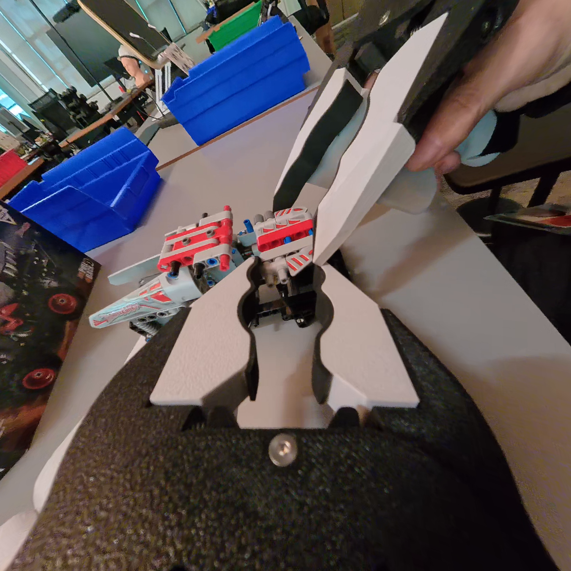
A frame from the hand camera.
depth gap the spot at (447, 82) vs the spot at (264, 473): 5 cm.
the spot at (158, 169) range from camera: 57 cm.
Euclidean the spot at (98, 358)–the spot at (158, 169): 48 cm.
